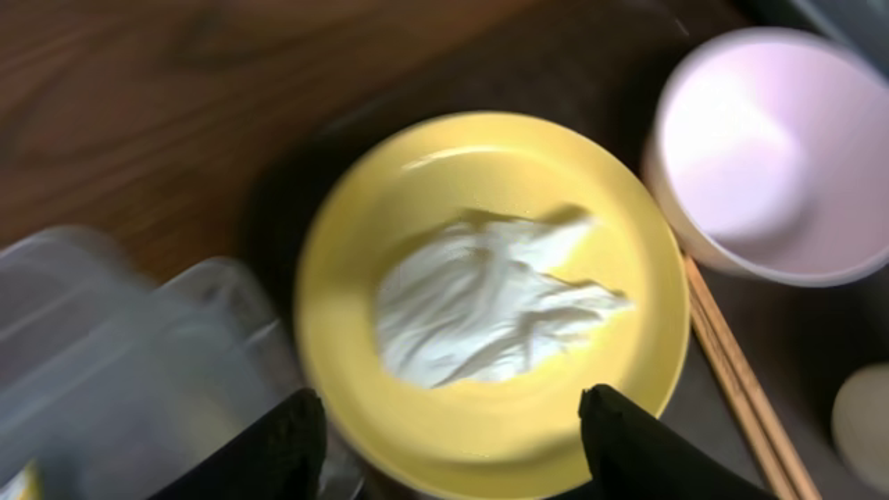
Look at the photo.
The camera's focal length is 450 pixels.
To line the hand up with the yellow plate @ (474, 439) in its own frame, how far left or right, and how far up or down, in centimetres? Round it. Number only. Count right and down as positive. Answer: (1, 10)
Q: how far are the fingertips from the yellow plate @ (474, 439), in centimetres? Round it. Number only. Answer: 13
